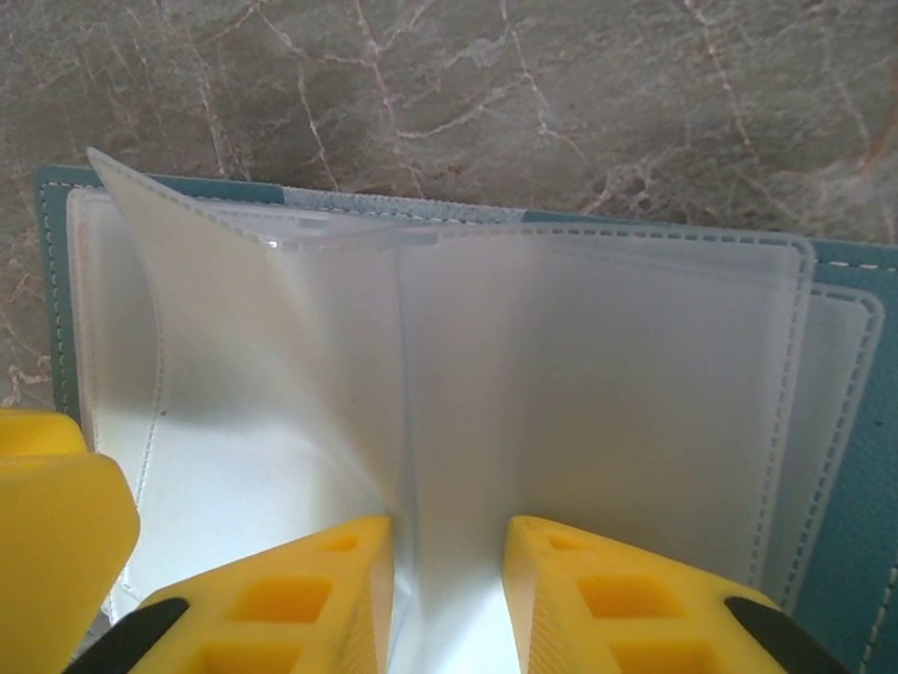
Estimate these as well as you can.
Straight-line range from the fingertips to the holder at (856, 267): 7.1 cm.
